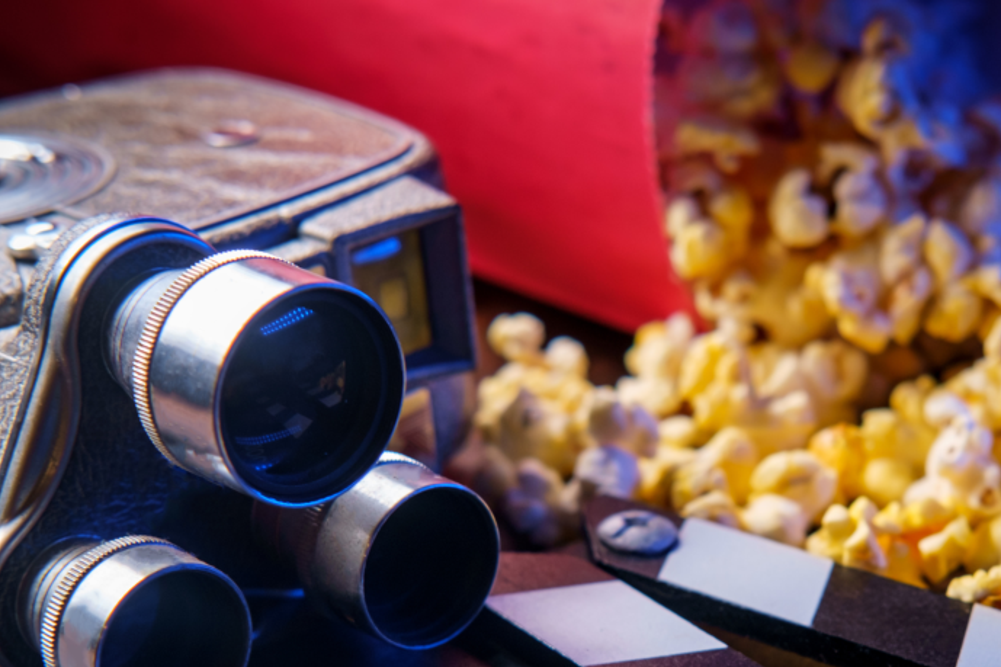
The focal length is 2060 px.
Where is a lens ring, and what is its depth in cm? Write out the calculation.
Location: (154, 339)
Edge pixels: (137, 419), (212, 253)
Size in the image = √((212 - 137)² + (419 - 253)²) = 182 px
Physical size ≈ 2.3 cm
Distance from the camera = focal length · physical size / size in the image = 2060 · 2.3 / 182 = 26.0 cm
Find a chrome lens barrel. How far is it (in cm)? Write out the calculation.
Location: (260, 375)
Edge pixels: (115, 316), (394, 427)
Size in the image = √((394 - 115)² + (427 - 316)²) = 300 px
Physical size ≈ 4.0 cm
Distance from the camera = focal length · physical size / size in the image = 2060 · 4.0 / 300 = 27.5 cm
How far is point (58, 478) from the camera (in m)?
0.28
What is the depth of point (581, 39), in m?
0.38
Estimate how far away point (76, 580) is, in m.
0.27
